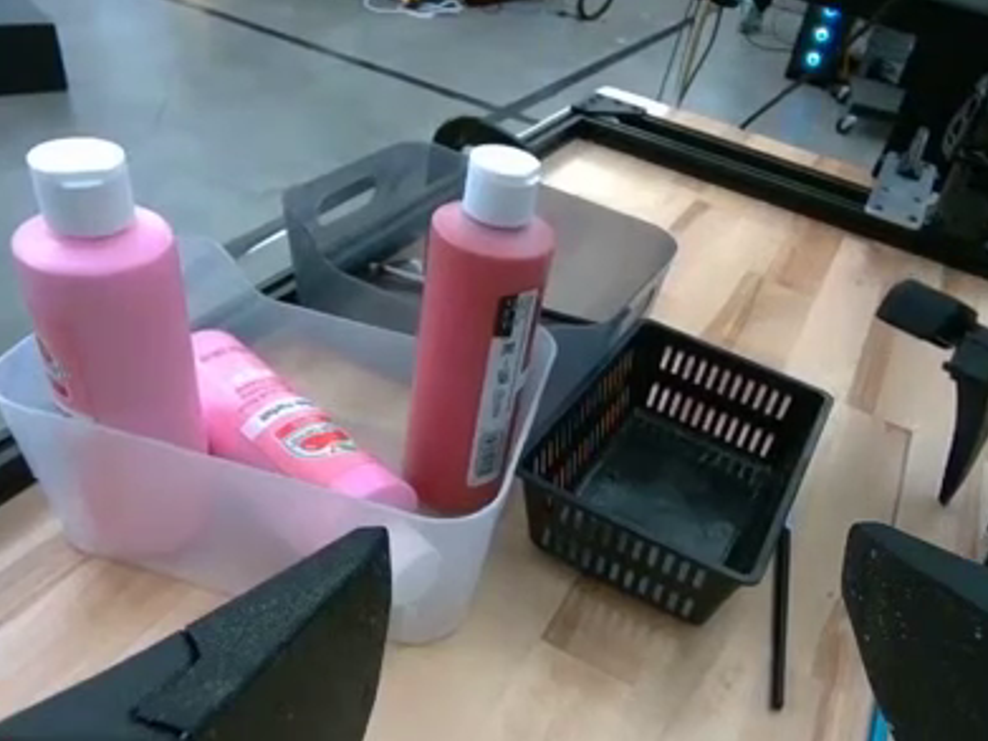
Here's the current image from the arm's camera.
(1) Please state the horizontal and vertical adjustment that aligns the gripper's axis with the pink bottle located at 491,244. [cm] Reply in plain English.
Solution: 3.1 centimeters left and 1.1 centimeters up in the gripper's own frame.
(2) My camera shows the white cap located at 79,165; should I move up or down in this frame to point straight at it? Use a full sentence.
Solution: Head up to aim at the white cap located at 79,165.
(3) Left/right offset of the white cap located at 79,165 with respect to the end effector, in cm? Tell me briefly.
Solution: Looks like 15.3 centimeters left.
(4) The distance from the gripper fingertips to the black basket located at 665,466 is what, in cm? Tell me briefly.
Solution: Around 33.9 centimeters, I'd say.
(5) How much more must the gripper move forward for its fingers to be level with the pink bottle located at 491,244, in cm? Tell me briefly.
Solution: Something like 21.4 centimeters.
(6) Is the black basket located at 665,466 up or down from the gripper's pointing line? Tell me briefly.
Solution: You'd move down.
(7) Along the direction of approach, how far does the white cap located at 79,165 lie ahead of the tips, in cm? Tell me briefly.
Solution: 16.3 centimeters from the fingertips.
